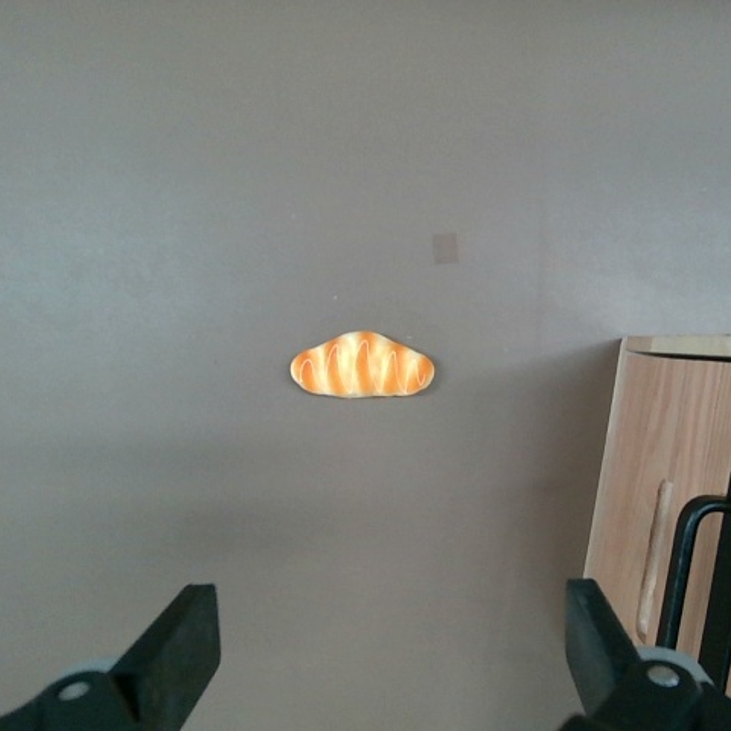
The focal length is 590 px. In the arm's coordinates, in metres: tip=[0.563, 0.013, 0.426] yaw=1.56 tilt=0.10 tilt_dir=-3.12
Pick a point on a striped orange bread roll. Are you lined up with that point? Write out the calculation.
Striped orange bread roll: at (358, 364)
Spot straight below the gripper: (419, 397)
Error right in the picture ≈ -0.055 m
Error up in the picture ≈ 0.035 m
Picture right, in the arm's axes = (cos(yaw), sin(yaw)) = (cos(1.56), sin(1.56)) = (0.011, 1.000)
Picture up, in the arm's axes = (-sin(yaw), cos(yaw)) = (-1.000, 0.011)
Move = error right · picture right + error up · picture up = -0.055 · (0.011, 1.000) + 0.035 · (-1.000, 0.011) = (-0.036, -0.055) m
Goal = tip + move = (0.563, 0.013) + (-0.036, -0.055) = (0.527, -0.042) m
Length of the move = √((-0.036)² + (-0.055)²) = 0.066 m
Lined up (within 0.02 m)? 0.066 ≥ 0.02, so no
